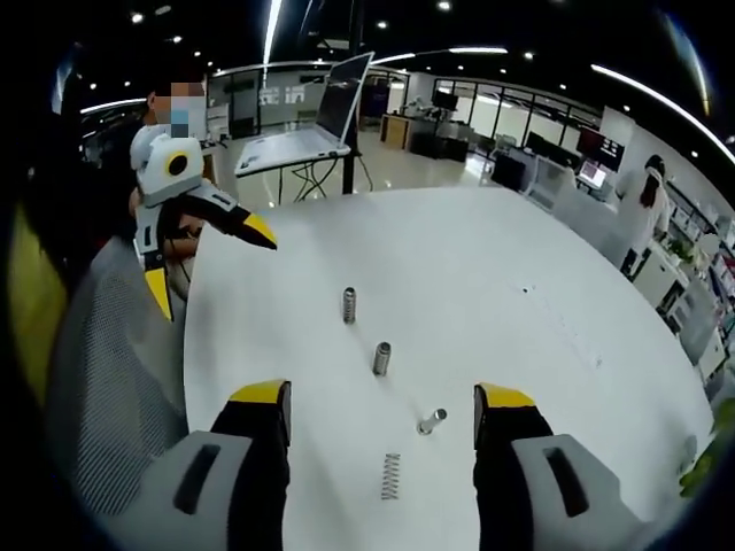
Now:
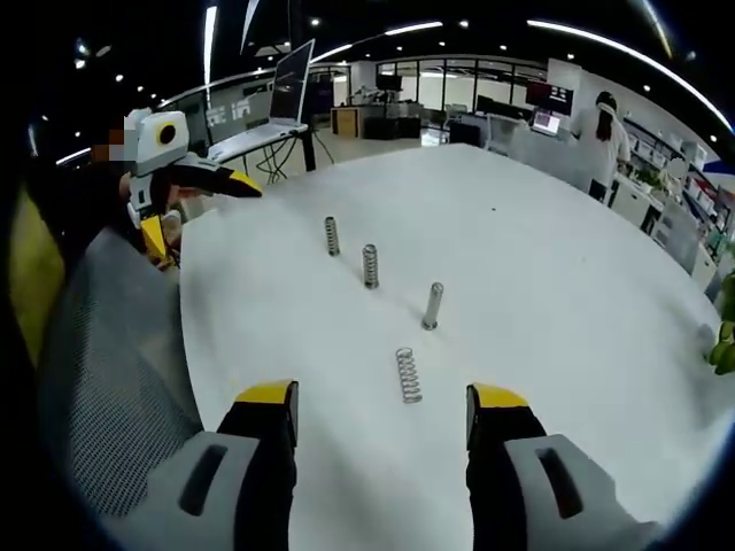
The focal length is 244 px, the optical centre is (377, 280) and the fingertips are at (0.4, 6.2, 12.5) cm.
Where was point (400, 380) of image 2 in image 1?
[383, 476]
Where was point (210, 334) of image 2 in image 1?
[211, 365]
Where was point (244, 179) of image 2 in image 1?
[258, 228]
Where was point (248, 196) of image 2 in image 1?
[262, 246]
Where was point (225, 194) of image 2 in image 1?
[239, 237]
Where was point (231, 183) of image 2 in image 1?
[245, 228]
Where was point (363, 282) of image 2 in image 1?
[371, 366]
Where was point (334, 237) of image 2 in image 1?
[352, 308]
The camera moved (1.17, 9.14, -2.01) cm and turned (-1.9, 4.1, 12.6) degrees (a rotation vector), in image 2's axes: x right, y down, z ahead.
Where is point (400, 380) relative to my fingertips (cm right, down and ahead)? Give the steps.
In image 1: (383, 476)
Lens distortion: too large to triangulate
Depth by eye ≈ 21.0 cm
Right of the camera ≈ 2.1 cm
Down from the camera ≈ 9.2 cm
Offset = (right, down, depth) - fingertips = (2.1, 9.2, 21.0) - (0.4, 6.2, 12.5) = (1.7, 3.0, 8.5) cm
Between the fingers? no
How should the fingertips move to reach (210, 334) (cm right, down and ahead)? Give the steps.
In image 1: (211, 365)
Lens distortion: too large to triangulate
Depth by eye ≈ 24.3 cm
Right of the camera ≈ -20.5 cm
Down from the camera ≈ 6.6 cm
Offset = (right, down, depth) - fingertips = (-20.5, 6.6, 24.3) - (0.4, 6.2, 12.5) = (-20.9, 0.4, 11.8) cm
Between the fingers? no
